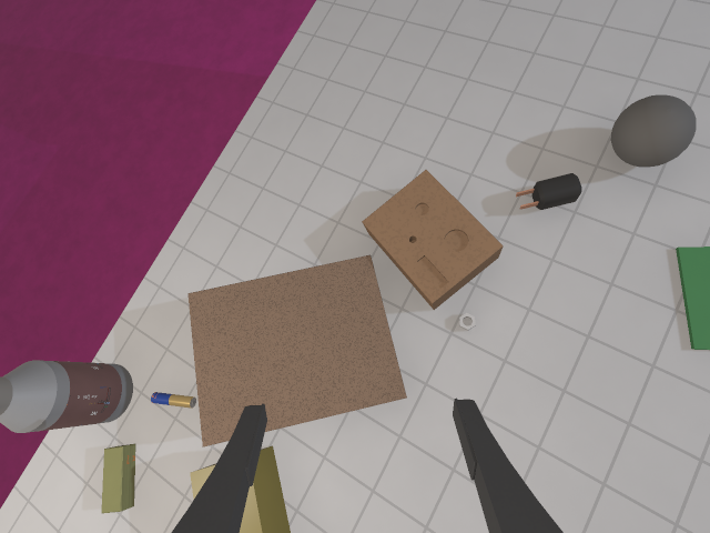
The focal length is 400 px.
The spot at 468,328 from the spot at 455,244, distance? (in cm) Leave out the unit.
7.3

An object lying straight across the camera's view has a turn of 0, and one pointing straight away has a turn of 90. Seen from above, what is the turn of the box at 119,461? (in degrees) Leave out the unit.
82

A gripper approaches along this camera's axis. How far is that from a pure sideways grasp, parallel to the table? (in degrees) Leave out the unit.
70

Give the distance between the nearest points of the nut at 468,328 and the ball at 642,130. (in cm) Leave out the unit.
18.2

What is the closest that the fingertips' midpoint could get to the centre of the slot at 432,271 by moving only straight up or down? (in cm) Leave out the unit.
9.9

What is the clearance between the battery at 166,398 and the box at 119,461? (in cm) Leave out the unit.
4.2

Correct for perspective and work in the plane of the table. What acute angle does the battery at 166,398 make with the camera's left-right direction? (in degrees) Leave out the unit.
5

